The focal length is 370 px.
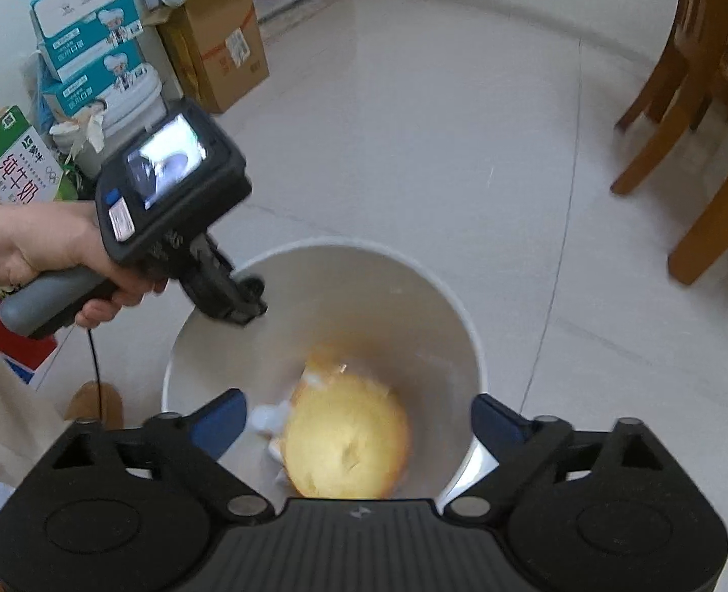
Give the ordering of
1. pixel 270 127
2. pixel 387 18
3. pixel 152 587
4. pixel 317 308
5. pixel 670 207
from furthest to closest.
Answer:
pixel 387 18 → pixel 270 127 → pixel 670 207 → pixel 317 308 → pixel 152 587

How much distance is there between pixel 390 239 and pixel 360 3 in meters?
1.426

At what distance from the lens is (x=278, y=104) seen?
0.945m

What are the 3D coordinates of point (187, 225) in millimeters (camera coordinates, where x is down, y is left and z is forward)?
(-36, 89, 174)

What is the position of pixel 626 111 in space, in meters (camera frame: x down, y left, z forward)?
(-0.528, -0.744, 0.780)

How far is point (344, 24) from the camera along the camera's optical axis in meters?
1.218

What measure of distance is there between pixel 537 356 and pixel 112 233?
0.567 m

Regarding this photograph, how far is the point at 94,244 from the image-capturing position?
0.552 ft

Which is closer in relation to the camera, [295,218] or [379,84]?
[295,218]

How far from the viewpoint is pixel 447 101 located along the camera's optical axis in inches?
34.18

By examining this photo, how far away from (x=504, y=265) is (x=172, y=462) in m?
0.630

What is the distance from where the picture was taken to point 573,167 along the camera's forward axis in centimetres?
72.8

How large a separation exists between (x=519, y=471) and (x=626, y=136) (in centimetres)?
110.9

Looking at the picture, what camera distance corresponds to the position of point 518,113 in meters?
0.828

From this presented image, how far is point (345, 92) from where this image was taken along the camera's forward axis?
93.2cm

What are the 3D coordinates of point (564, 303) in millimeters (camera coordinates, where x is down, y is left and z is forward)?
(12, -343, 579)

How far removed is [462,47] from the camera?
102.9cm

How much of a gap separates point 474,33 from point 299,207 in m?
1.017

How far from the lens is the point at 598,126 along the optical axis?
0.803 m

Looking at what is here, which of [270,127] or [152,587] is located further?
[270,127]

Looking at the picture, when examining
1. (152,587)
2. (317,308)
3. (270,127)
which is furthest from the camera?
(270,127)

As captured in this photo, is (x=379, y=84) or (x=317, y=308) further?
(x=379, y=84)

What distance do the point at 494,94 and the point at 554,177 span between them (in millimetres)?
337
